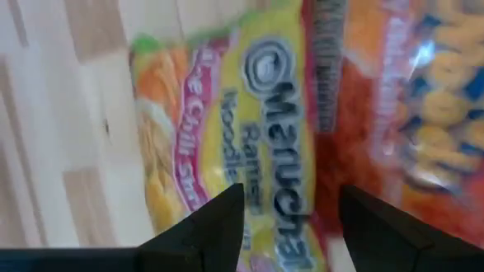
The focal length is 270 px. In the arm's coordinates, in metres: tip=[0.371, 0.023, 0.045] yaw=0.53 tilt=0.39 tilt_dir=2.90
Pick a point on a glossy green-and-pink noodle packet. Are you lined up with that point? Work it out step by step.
Glossy green-and-pink noodle packet: at (247, 148)
Where the gripper would land: (292, 194)
Error right in the image ≈ -0.019 m
Error up in the image ≈ 0.018 m
Image right, in the arm's axes = (cos(yaw), sin(yaw)) = (cos(0.53), sin(0.53)) = (0.863, 0.506)
Image up, in the arm's axes = (-sin(yaw), cos(yaw)) = (-0.506, 0.863)
Move = error right × image right + error up × image up = -0.019 × (0.863, 0.506) + 0.018 × (-0.506, 0.863) = (-0.026, 0.006) m
New position = tip + move = (0.371, 0.023) + (-0.026, 0.006) = (0.345, 0.029) m
Distance to move = √((-0.026)² + 0.006²) = 0.027 m
Lined up (within 0.02 m)? 0.027 ≥ 0.02, so no
